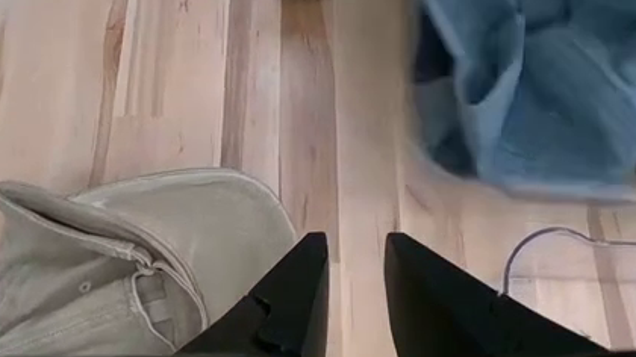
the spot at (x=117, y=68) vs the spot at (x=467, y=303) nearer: spot at (x=467, y=303)
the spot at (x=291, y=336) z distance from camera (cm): 6.2
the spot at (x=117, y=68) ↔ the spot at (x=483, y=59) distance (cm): 28.4
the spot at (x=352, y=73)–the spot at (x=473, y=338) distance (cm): 34.5
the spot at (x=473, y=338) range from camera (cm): 6.3
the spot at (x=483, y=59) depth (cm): 29.5
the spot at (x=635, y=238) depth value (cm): 34.5
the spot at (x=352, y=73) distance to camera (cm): 39.1
